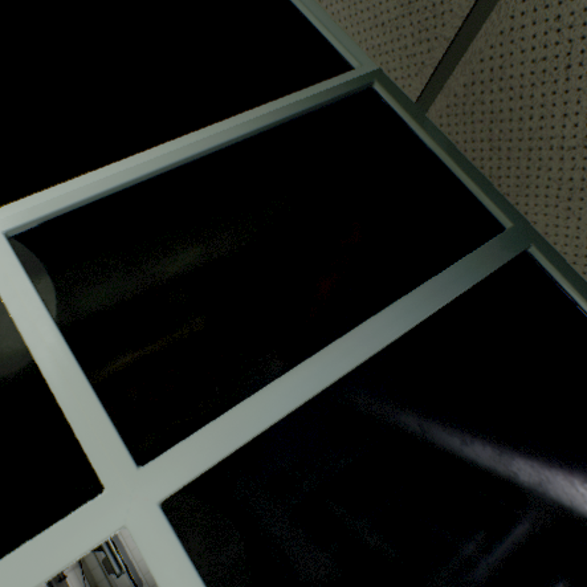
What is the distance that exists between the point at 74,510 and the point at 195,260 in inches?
23.8

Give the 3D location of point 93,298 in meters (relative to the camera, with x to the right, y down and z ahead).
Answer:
(-0.46, 0.01, 0.93)

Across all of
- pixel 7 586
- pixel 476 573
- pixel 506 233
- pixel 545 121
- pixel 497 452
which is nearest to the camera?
pixel 7 586

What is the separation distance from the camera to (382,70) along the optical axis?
148 cm

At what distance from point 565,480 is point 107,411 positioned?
3.41 ft

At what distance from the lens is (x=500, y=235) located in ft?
4.19

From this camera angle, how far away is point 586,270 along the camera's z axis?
4.14 ft

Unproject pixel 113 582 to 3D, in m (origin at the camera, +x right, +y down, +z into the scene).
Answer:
(-3.31, 5.32, 7.02)

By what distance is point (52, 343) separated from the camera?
831mm

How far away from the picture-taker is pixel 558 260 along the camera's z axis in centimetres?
129

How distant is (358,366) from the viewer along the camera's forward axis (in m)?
1.02

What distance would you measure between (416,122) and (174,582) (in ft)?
4.53

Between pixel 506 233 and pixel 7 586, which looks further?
pixel 506 233

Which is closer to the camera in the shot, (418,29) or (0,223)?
(0,223)

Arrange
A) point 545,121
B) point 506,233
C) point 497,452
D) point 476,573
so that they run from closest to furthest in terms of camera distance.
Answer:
point 476,573 < point 497,452 < point 545,121 < point 506,233

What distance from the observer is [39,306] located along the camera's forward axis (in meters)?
0.86

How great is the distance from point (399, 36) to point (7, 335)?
1362 millimetres

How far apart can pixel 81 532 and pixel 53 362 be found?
0.33 m

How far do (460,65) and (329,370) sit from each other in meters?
0.93

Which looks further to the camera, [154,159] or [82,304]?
[154,159]

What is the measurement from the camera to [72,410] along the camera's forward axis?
0.78 meters

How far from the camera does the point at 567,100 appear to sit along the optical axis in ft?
3.69

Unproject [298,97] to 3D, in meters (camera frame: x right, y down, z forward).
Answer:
(0.00, -0.58, 1.34)
